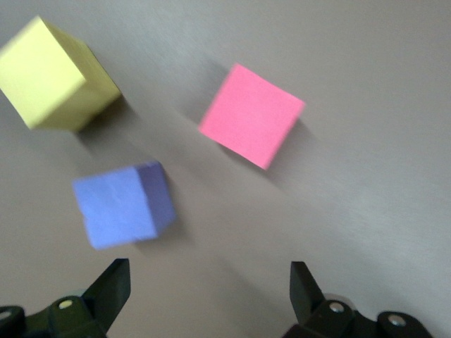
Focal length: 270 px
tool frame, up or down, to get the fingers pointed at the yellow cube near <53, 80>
up
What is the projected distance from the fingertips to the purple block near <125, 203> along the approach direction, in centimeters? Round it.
6 cm
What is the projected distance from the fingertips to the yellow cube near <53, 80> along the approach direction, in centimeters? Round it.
6 cm
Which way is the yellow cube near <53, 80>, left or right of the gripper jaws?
left
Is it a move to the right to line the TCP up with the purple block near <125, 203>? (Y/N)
N
